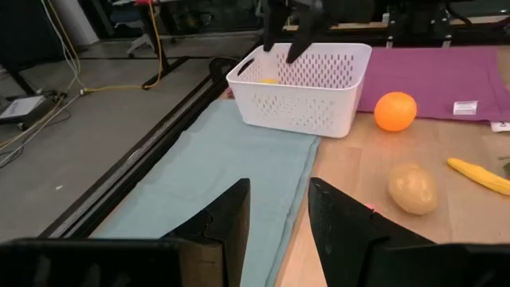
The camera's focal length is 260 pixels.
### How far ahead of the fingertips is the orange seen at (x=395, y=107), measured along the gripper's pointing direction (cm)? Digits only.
23.9

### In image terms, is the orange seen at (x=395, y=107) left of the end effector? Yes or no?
no

